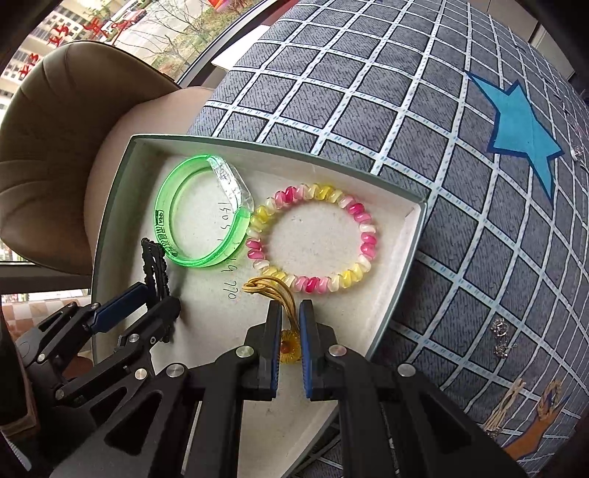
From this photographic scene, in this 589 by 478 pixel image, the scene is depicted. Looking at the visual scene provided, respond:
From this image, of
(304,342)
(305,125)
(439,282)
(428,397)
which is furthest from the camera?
(305,125)

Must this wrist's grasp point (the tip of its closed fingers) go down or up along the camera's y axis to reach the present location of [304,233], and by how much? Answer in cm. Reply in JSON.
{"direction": "up", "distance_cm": 4.6}

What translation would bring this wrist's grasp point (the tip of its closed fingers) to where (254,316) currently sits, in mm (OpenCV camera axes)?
(-22, 4, 6)

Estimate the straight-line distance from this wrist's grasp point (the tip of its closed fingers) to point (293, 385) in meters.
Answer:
0.051

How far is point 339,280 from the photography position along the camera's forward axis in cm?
11.7

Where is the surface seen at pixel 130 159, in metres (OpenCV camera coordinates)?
(-0.129, -0.075, 0.141)

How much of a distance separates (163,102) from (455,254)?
1.731 ft

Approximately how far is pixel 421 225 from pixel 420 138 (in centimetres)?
7.4

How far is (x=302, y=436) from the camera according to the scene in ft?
0.415

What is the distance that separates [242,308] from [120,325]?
15.1cm

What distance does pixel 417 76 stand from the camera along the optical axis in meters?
0.114

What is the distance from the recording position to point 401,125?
119 mm

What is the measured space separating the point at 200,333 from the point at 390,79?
233 millimetres

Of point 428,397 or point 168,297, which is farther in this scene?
point 168,297

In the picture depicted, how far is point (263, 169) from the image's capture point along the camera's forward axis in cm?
13.1

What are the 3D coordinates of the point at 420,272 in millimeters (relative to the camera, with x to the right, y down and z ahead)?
(77, 12, 115)

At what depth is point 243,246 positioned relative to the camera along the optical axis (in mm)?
138

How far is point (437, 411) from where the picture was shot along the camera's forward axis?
44 mm

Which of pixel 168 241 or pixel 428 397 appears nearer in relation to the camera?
pixel 428 397

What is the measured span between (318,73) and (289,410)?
24.8 centimetres

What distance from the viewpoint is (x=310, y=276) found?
128 millimetres

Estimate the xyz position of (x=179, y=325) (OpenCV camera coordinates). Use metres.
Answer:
(-0.083, 0.056, 0.150)

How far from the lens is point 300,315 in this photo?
105 millimetres

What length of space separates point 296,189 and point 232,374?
0.099m

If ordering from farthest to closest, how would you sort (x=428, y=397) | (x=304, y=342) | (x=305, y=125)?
(x=305, y=125), (x=304, y=342), (x=428, y=397)

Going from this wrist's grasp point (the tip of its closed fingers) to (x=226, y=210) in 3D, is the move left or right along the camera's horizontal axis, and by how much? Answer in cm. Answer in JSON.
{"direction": "left", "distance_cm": 4.1}
